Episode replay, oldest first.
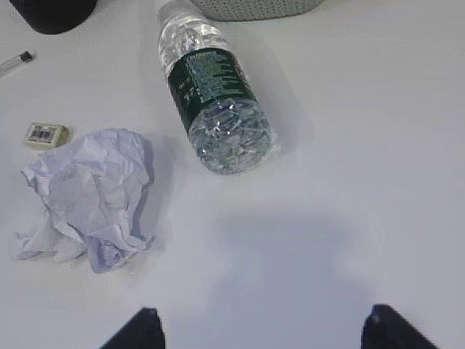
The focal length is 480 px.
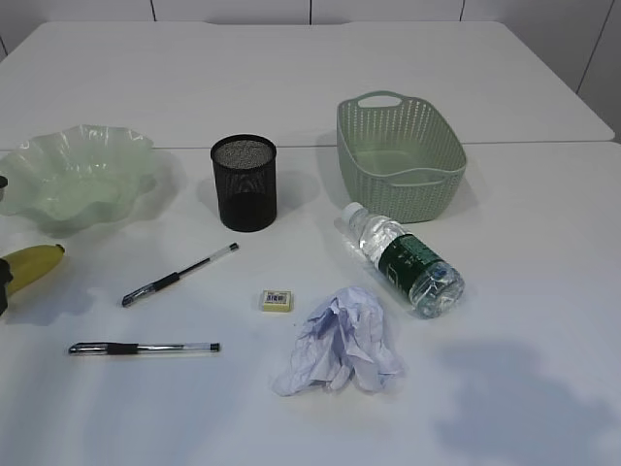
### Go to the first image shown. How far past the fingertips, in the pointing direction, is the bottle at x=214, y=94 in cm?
Close to 25.4 cm.

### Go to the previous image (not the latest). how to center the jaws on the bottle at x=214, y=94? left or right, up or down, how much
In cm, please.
2.7 cm to the left and 1.1 cm up, roughly.

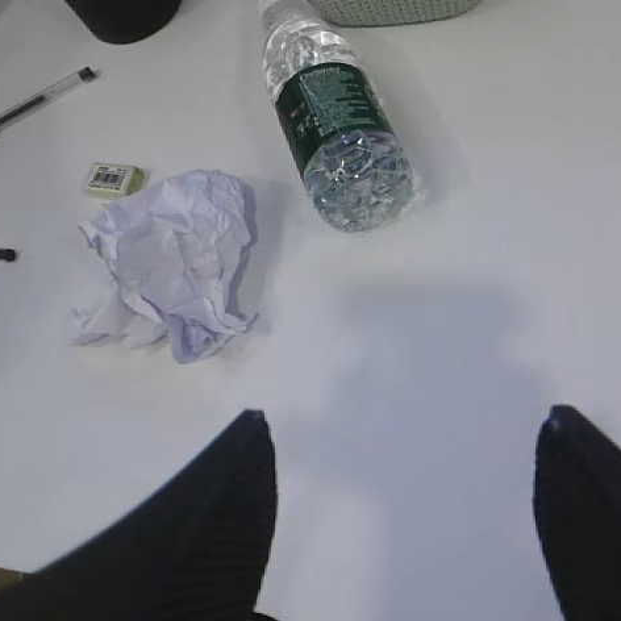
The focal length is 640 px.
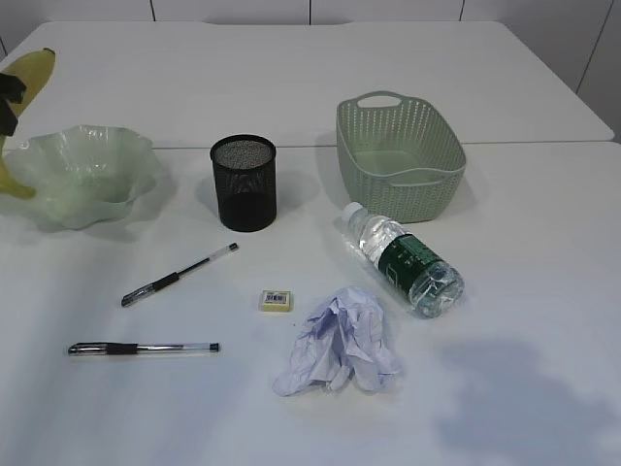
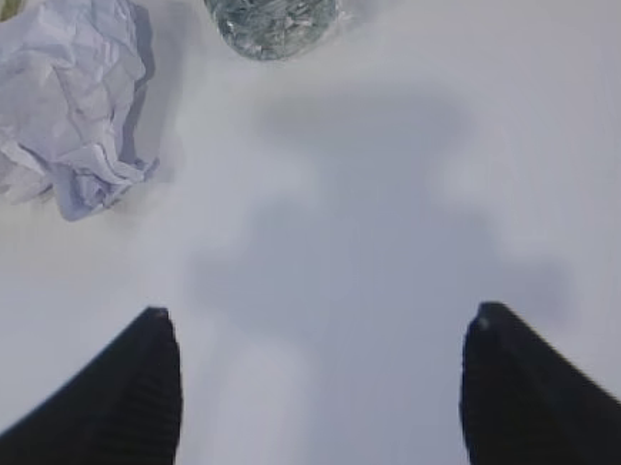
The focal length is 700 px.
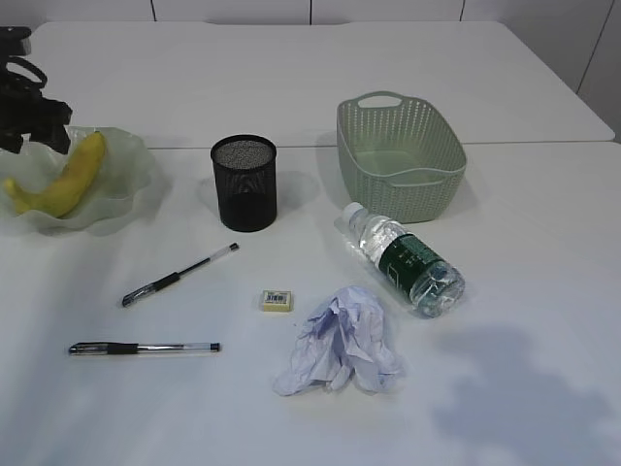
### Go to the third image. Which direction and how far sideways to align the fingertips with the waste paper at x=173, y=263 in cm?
Looks like 11.7 cm to the left.

